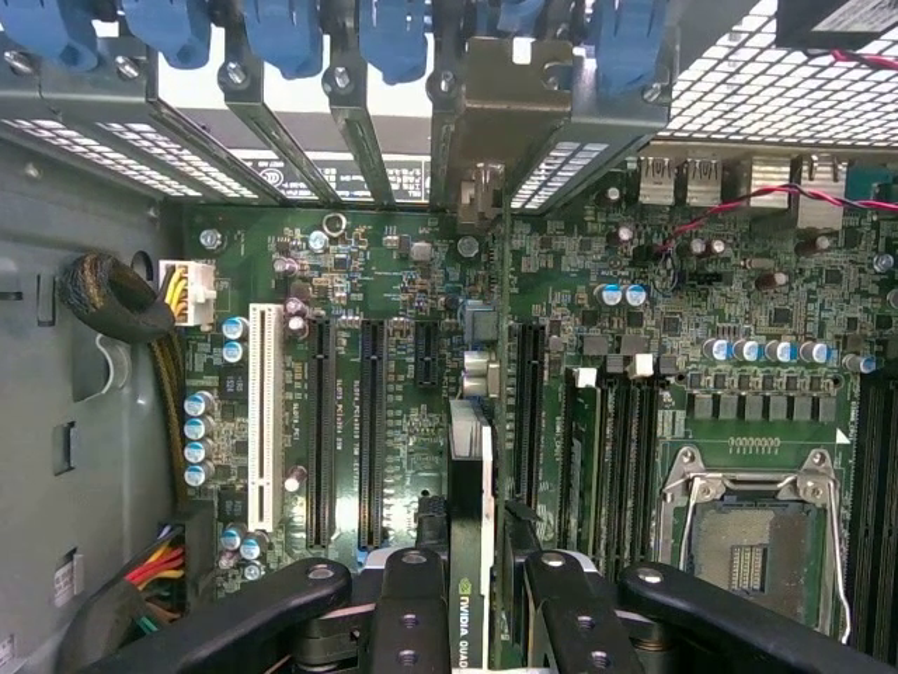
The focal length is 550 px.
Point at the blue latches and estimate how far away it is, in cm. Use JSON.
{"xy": [393, 35], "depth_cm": 9.6}
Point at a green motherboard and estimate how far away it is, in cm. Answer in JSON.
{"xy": [365, 267], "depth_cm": 21.7}
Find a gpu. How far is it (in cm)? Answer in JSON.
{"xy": [472, 464], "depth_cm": 12.4}
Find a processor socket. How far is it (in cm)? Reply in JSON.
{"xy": [751, 534], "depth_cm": 22.7}
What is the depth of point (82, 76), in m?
0.104
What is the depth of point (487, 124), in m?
0.114
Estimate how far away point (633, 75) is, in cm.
10.1
